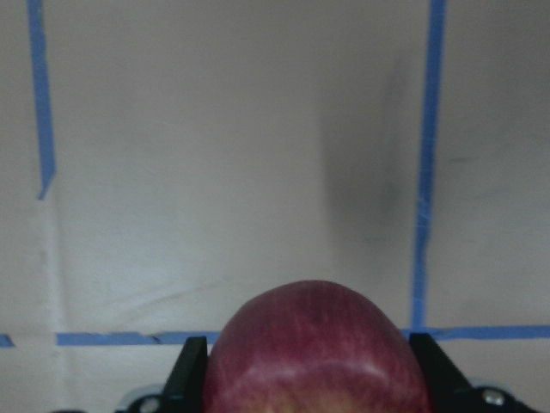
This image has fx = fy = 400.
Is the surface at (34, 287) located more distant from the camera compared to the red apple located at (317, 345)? yes
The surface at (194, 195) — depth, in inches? approx. 10.3 in
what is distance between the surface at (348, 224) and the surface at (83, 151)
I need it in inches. approx. 7.0 in
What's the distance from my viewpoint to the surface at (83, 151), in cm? approx. 25.6 cm
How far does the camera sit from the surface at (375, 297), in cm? approx. 27.1 cm
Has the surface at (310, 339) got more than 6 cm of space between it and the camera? yes
